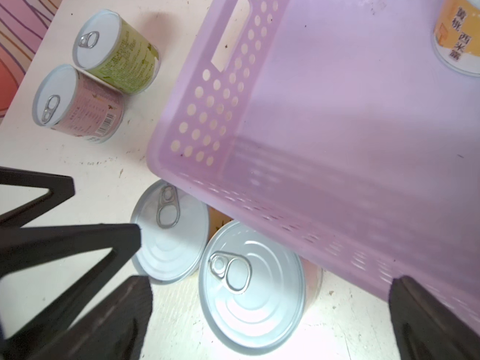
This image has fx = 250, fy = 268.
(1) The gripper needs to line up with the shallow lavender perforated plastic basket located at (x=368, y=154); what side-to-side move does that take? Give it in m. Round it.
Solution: Close to 0.08 m to the right.
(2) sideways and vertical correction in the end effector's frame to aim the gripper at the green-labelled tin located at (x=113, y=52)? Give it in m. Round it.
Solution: In the end effector's frame, pointing the fingers straight at the green-labelled tin located at (x=113, y=52) calls for a shift of 0.19 m to the left and 0.05 m up.
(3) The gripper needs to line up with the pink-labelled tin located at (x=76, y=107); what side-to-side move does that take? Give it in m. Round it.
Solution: Close to 0.23 m to the left.
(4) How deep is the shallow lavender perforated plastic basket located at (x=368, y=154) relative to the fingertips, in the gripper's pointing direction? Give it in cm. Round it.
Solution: The shallow lavender perforated plastic basket located at (x=368, y=154) is 13 cm ahead.
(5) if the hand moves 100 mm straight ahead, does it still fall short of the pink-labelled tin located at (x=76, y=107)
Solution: Yes.
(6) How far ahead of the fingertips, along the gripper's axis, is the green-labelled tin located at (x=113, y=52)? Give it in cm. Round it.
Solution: That'd be 23 cm.
